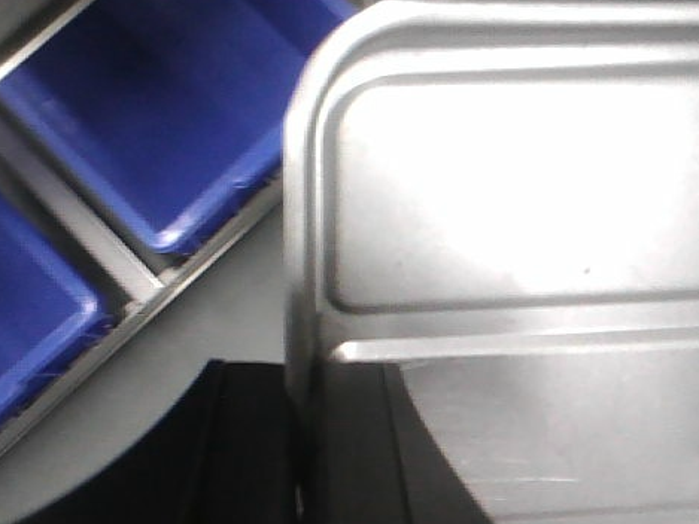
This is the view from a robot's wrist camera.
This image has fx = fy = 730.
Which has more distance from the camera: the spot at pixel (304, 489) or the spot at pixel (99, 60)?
The spot at pixel (99, 60)

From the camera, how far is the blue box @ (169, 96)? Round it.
0.91 m

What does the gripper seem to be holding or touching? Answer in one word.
Tray

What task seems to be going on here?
The gripper seems to be moving a light grey tray-like container near some blue bins.

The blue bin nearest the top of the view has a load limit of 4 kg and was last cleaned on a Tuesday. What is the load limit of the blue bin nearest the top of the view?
Its load limit is 4 kg.

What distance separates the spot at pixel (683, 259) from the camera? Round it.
0.15 m

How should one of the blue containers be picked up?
Grip it firmly by its raised rim and keep it level so that anything inside doesn't spill.

